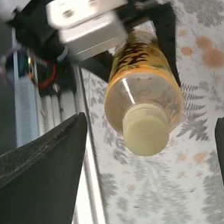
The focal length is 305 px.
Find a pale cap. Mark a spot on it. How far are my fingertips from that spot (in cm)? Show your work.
Where the fingertips would meet: pixel (150, 123), depth ~ 14.9 cm
Pale cap: pixel (145, 129), depth ~ 19.3 cm
Forward = object depth - fingertip depth = 19.3 - 14.9 = 4.4 cm
Right of the fingertips ~ -0.4 cm
Down from the fingertips ~ 1.0 cm
Total distance = sqrt(forward**2 + right**2 + down**2) = sqrt(4.4**2 + (-0.4)**2 + 1.0**2) = 4.5 cm
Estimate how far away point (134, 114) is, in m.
0.195
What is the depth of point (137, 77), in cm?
22.2
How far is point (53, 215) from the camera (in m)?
0.101
